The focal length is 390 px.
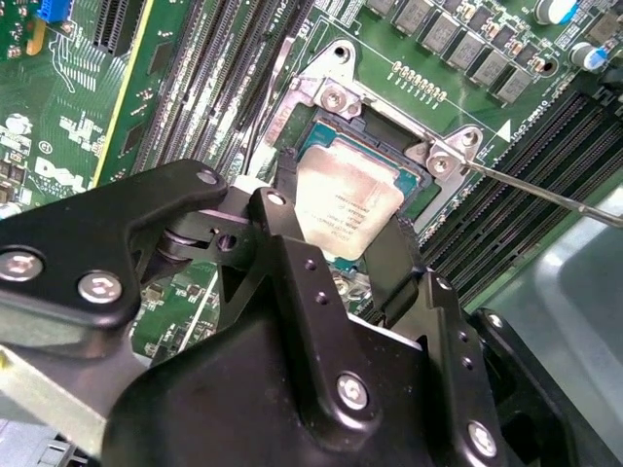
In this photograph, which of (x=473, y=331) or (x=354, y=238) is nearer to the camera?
(x=473, y=331)

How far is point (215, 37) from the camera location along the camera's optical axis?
0.414 ft

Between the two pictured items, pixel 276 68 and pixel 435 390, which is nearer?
pixel 435 390

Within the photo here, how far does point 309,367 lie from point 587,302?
13.2 centimetres

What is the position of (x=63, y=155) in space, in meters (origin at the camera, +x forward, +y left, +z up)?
(0.153, 0.098, 0.031)

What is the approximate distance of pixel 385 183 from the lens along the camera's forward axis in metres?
0.145

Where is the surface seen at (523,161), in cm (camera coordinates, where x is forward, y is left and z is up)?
(14.5, -8.1, 2.6)

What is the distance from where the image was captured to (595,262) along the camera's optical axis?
0.149 meters

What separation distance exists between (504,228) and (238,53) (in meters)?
0.124

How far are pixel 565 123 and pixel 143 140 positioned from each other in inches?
5.99

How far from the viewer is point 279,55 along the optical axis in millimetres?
129

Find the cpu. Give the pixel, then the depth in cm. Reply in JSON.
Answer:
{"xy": [346, 199], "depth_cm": 14.9}

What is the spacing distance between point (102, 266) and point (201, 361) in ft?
0.079

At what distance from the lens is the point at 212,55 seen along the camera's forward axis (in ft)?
0.423

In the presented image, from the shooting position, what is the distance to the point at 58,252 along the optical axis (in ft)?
0.211

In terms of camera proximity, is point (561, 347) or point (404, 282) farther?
point (561, 347)

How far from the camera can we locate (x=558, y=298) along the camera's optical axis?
0.155 m

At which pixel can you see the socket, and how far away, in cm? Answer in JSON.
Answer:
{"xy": [379, 135], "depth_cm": 14.1}

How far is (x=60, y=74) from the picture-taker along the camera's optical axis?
136 mm
